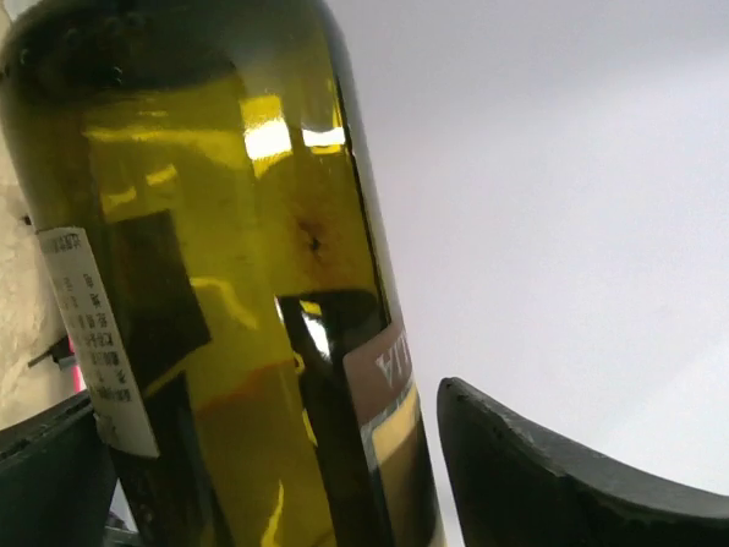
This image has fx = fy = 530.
end effector tip to the wine bottle distance:
4 inches
